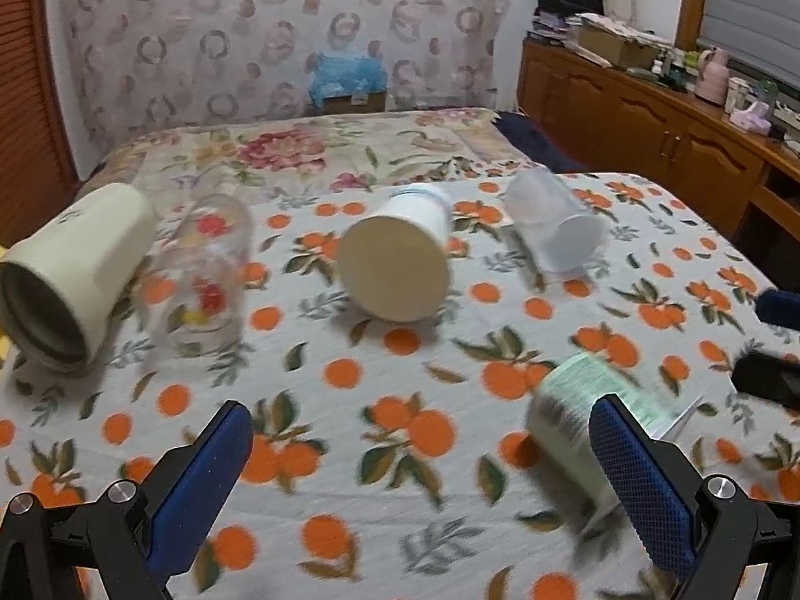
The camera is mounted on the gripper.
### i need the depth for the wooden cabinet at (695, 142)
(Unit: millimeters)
Approximately 1178 millimeters.

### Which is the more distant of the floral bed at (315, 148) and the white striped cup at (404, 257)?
The floral bed.

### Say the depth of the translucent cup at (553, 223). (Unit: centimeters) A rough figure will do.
Approximately 28 centimeters.

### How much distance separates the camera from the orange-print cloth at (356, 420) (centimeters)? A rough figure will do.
Approximately 20 centimeters.

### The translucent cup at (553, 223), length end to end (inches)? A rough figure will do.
Approximately 4 inches.

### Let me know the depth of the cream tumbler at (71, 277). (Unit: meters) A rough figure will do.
Approximately 0.17 meters.

